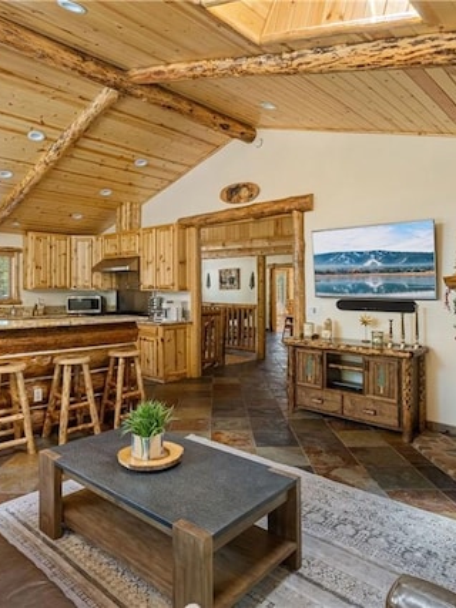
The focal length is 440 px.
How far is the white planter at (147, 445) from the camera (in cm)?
228.9
